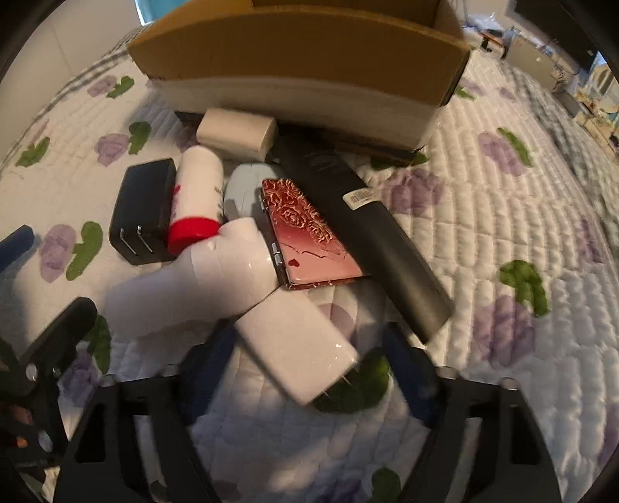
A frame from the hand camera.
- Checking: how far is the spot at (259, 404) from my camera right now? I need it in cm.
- 10.7 centimeters.
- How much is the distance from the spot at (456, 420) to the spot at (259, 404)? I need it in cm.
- 9.5 centimeters.
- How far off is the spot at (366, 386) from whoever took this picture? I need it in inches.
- 4.3 inches.
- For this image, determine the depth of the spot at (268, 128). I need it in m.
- 0.130 meters.
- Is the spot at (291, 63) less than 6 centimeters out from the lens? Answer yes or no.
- No.
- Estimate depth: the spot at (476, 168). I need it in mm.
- 134 millimeters.
